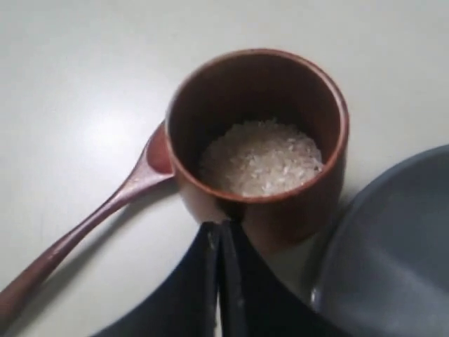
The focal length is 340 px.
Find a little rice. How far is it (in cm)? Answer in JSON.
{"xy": [265, 158], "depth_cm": 16.3}
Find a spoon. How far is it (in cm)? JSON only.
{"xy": [151, 170], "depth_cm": 20.2}
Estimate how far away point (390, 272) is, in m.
0.165
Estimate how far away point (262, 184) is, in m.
0.156
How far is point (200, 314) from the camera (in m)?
0.065
